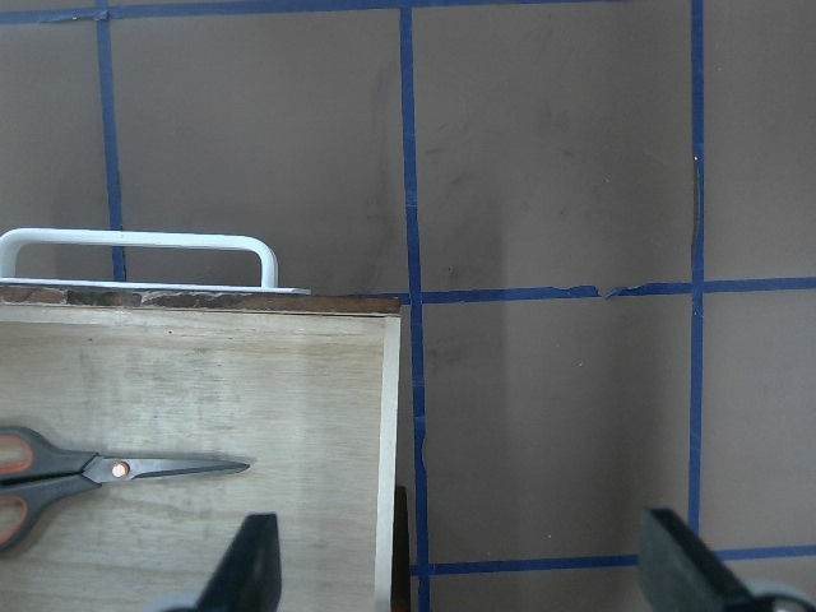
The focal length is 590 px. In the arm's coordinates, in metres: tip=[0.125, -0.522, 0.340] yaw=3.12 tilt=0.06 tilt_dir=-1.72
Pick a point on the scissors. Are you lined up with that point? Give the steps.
Scissors: pixel (41, 472)
Going straight down, the gripper lands at: (423, 360)
Offset right in the image ≈ -0.239 m
Offset up in the image ≈ -0.046 m
Image right, in the arm's axes = (cos(yaw), sin(yaw)) = (cos(3.12), sin(3.12)) = (-1.000, 0.022)
Image up, in the arm's axes = (-sin(yaw), cos(yaw)) = (-0.022, -1.000)
Move = offset right · image right + offset up · image up = -0.239 · (-1.000, 0.022) + (-0.046) · (-0.022, -1.000) = (0.240, 0.041) m
Goal = tip + move = (0.125, -0.522) + (0.240, 0.041) = (0.365, -0.481) m
Distance to move = √(0.240² + 0.041²) = 0.243 m
Lined up (within 0.02 m)? 0.243 ≥ 0.02, so no
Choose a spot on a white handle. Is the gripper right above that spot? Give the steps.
White handle: pixel (13, 241)
Going straight down, the gripper lands at: (423, 360)
Offset right in the image ≈ -0.244 m
Offset up in the image ≈ 0.095 m
Image right, in the arm's axes = (cos(yaw), sin(yaw)) = (cos(3.12), sin(3.12)) = (-1.000, 0.022)
Image up, in the arm's axes = (-sin(yaw), cos(yaw)) = (-0.022, -1.000)
Move = offset right · image right + offset up · image up = -0.244 · (-1.000, 0.022) + 0.095 · (-0.022, -1.000) = (0.242, -0.100) m
Goal = tip + move = (0.125, -0.522) + (0.242, -0.100) = (0.367, -0.622) m
Distance to move = √(0.242² + (-0.100)²) = 0.262 m
Lined up (within 0.02 m)? 0.262 ≥ 0.02, so no
